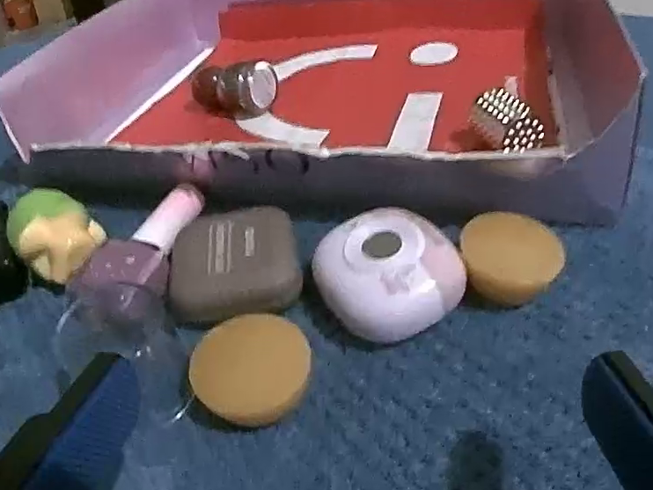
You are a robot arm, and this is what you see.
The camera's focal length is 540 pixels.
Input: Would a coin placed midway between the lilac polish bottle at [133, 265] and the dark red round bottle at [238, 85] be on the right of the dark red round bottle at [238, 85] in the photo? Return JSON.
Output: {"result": "no"}
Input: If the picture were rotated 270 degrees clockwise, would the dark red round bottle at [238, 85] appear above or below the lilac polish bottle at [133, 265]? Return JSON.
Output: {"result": "above"}
